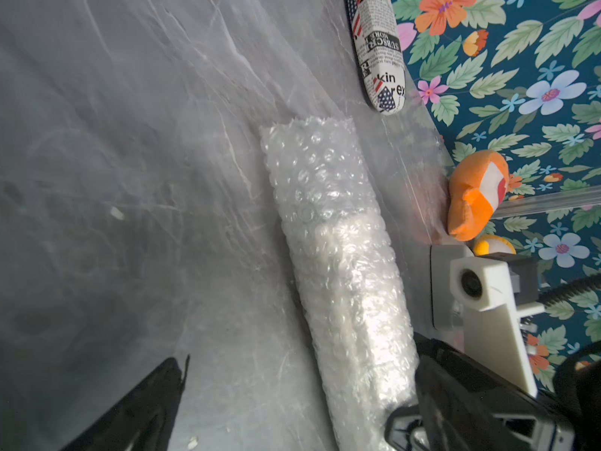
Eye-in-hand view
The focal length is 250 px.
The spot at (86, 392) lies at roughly 94mm from the camera.
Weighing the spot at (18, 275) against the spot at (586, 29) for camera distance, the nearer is the spot at (18, 275).
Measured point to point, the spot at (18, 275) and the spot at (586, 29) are 657mm apart.
